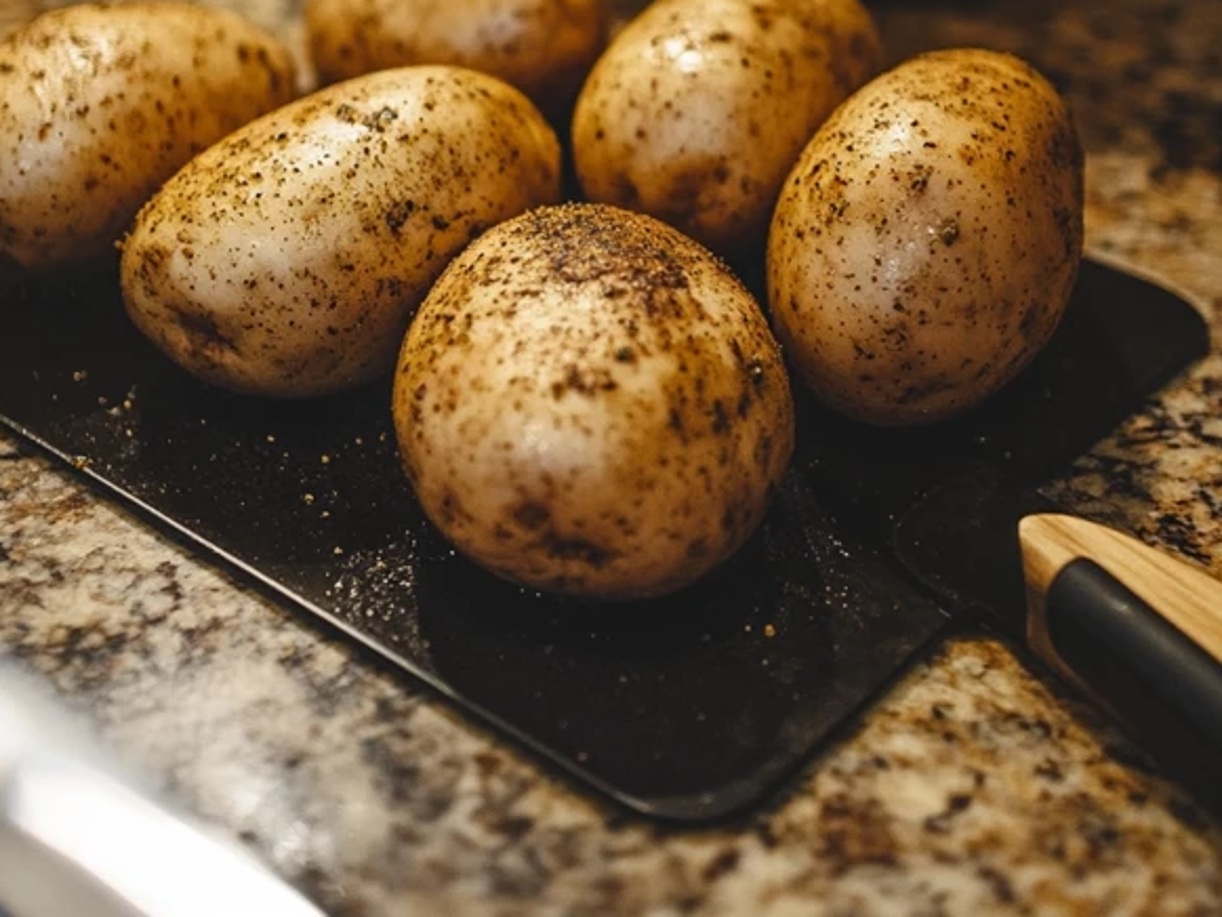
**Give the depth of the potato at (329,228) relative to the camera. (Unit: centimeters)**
Roughly 44.6 centimeters.

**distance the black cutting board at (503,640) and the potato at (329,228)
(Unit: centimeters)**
Roughly 9.6 centimeters.

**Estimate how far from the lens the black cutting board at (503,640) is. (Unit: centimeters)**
Roughly 40.8 centimeters.

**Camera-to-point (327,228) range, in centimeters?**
Roughly 44.6 centimeters.

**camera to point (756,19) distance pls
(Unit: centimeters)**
Roughly 49.1 centimeters.

